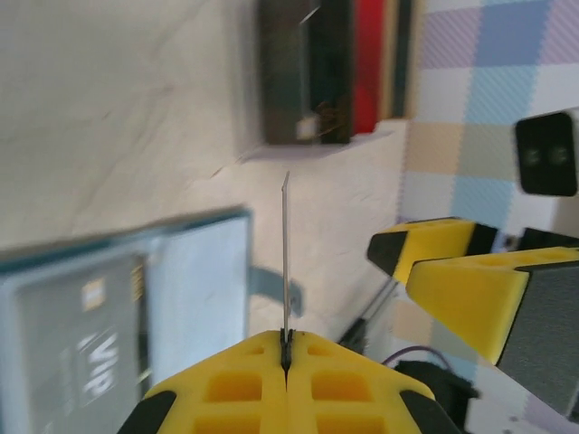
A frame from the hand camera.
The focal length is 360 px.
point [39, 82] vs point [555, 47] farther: Point [555, 47]
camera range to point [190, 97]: 18.2 centimeters
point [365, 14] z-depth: 21.4 centimeters
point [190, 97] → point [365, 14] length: 12.0 centimeters
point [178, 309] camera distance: 18.9 centimeters
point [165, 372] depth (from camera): 18.7 centimeters
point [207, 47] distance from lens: 18.6 centimeters
